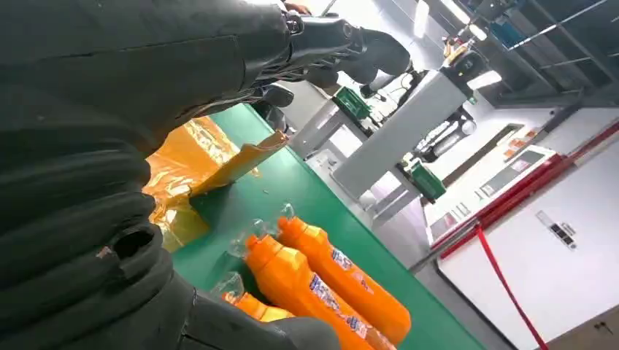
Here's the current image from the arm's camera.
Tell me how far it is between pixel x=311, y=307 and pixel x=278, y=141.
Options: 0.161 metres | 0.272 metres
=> 0.272 metres
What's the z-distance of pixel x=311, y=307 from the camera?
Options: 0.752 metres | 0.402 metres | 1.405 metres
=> 0.402 metres
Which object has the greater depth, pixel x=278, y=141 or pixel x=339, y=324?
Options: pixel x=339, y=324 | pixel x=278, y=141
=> pixel x=278, y=141
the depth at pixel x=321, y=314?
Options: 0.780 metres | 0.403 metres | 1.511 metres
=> 0.403 metres
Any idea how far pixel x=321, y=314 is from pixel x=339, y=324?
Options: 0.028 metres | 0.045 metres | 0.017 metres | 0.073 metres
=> 0.028 metres
